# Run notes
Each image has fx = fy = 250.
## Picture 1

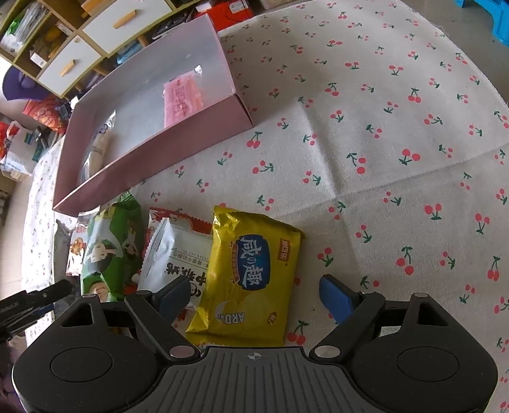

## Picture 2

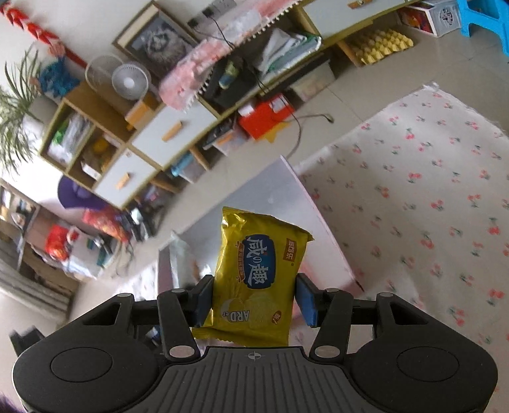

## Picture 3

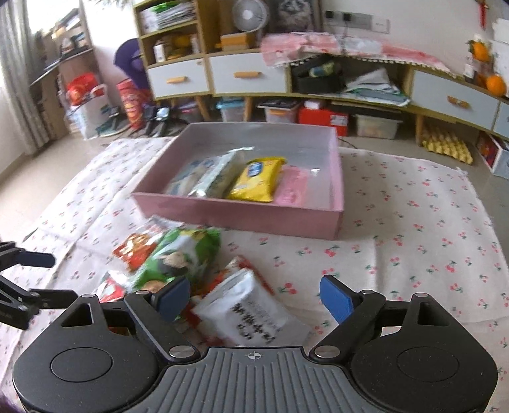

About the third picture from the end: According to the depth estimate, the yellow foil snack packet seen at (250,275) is 140 mm from the camera.
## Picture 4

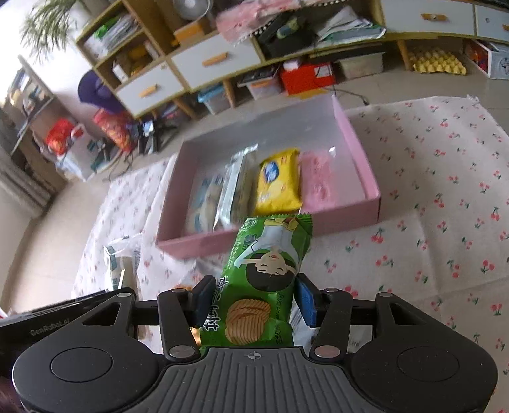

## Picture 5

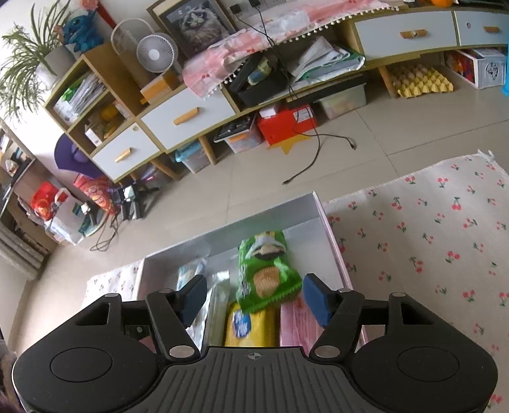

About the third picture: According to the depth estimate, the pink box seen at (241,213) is 265 mm from the camera.
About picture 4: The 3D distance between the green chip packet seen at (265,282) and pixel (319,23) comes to 1097 mm.
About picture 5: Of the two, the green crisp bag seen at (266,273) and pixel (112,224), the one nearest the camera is the green crisp bag seen at (266,273).
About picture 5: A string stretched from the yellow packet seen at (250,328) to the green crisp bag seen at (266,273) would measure 59 mm.
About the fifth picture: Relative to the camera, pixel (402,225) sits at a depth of 235 mm.
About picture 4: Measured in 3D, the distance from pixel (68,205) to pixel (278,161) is 1992 mm.
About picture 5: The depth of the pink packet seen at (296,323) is 199 mm.
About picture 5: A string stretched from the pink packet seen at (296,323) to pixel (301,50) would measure 985 mm.
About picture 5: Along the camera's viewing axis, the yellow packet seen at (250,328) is 214 mm out.
